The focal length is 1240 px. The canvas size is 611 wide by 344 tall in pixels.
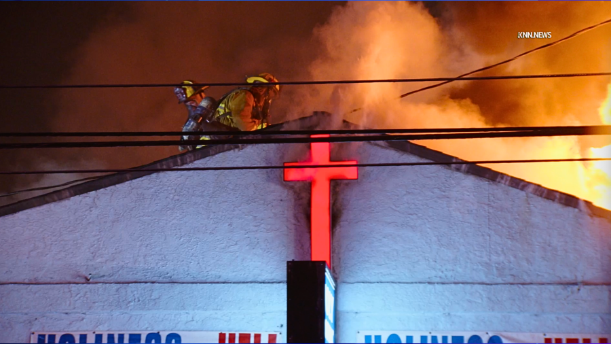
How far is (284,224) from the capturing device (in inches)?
709

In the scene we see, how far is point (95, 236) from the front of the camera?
18.4 metres

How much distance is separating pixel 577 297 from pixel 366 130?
3.66 meters

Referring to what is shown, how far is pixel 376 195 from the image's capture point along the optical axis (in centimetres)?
1808

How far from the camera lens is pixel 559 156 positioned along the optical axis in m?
35.0

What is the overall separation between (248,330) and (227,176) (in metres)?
2.49

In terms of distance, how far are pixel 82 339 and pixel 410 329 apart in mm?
4649

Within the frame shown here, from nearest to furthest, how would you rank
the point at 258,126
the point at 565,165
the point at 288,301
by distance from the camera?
the point at 288,301 → the point at 258,126 → the point at 565,165

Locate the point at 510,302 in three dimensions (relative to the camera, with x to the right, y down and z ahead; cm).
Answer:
(280, 177, 1695)

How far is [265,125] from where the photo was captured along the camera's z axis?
27.8m

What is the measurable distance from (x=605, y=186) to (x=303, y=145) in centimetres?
898

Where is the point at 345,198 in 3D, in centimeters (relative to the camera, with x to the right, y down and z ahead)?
(58, 38, 1817)

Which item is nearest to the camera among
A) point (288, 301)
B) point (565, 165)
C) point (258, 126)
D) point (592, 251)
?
point (288, 301)

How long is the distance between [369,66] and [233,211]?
7.55 m

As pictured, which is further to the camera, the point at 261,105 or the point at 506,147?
the point at 506,147

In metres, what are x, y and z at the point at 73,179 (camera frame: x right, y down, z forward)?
(-6.94, 0.21, 37.22)

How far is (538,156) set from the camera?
3619 cm

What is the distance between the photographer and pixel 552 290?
1691 cm

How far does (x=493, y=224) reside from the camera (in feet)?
57.5

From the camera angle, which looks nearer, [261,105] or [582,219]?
[582,219]

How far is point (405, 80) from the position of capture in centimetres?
1585

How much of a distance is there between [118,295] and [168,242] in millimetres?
1067

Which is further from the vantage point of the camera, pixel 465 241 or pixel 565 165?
pixel 565 165
